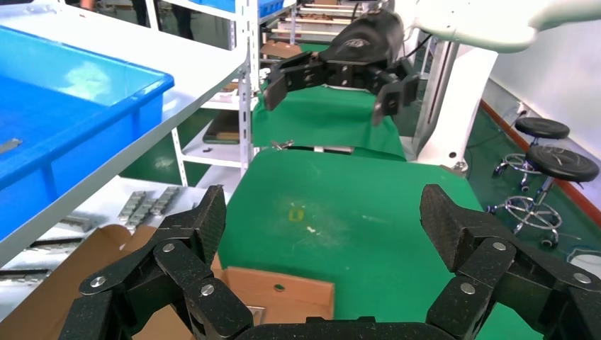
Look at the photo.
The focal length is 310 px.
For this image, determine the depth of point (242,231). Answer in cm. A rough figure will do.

About 64 centimetres

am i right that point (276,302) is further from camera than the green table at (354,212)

No

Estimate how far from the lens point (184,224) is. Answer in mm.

About 123 millimetres

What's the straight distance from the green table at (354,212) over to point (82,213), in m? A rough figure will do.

About 0.73 metres

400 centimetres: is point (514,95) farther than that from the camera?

No

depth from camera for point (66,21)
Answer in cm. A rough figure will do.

About 72 centimetres

